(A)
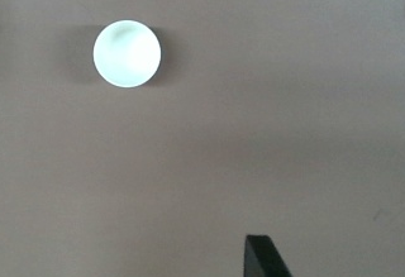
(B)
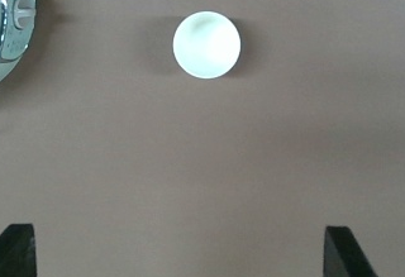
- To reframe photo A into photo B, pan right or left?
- left
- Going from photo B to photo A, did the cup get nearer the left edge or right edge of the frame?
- left edge
